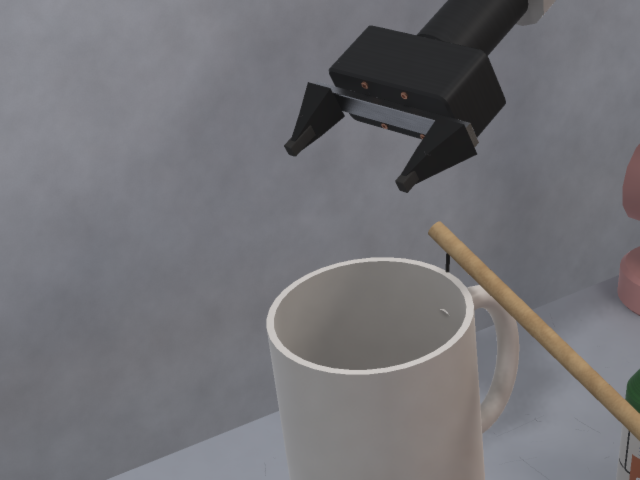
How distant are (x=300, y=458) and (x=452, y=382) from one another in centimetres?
7.3

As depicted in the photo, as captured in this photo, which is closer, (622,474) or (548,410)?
(622,474)

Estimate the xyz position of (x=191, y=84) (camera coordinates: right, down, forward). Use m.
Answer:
(-0.106, -0.128, 1.208)

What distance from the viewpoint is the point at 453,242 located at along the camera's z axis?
60.1cm

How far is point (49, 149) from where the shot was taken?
114.5 cm

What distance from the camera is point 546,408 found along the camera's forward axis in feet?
3.809

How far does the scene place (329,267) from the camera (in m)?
0.624

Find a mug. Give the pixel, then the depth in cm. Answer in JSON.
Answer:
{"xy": [392, 403], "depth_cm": 56.3}

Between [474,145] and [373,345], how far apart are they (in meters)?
0.264

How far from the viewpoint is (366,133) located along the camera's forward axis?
1349 mm

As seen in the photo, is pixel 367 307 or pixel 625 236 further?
pixel 625 236

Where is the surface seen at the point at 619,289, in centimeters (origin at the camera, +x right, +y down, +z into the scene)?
(27.0, 4.5, 132.2)

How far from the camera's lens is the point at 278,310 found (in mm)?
603

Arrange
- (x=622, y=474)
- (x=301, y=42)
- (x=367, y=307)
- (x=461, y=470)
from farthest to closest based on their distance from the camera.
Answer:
(x=301, y=42) → (x=622, y=474) → (x=367, y=307) → (x=461, y=470)

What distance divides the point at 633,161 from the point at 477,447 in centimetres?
71.4

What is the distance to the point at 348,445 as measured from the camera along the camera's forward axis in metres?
0.576

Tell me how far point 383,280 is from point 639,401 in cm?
40.2

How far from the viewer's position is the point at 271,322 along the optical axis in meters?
0.593
